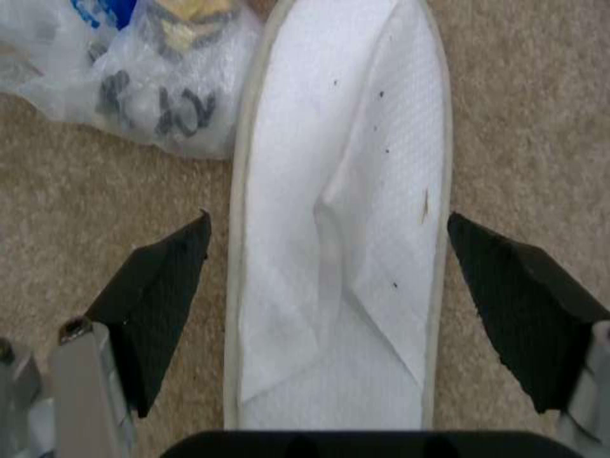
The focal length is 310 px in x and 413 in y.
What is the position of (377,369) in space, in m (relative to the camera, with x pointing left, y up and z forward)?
(-0.030, -0.044, 0.127)

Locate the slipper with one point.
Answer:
(343, 210)

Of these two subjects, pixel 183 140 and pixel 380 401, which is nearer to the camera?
pixel 380 401

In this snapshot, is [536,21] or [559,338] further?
[536,21]

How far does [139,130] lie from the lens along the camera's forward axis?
153mm

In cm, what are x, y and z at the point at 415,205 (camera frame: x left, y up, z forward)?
(-5.2, 0.8, 14.4)

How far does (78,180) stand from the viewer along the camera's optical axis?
171mm

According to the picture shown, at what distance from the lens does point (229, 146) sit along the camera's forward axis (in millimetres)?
159

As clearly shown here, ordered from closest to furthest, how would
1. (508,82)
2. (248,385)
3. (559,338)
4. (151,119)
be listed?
(559,338) < (248,385) < (151,119) < (508,82)

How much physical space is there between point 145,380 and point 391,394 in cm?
9.4

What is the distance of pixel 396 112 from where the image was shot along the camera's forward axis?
14.4 centimetres

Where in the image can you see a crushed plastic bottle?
[147,76]

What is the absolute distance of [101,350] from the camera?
6.3 cm

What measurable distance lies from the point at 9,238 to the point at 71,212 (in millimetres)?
32

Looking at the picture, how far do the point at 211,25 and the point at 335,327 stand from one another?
12.0 cm

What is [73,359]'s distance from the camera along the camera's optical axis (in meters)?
0.06

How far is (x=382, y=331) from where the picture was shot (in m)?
0.13

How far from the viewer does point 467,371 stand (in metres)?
0.15

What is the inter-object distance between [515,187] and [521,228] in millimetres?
18
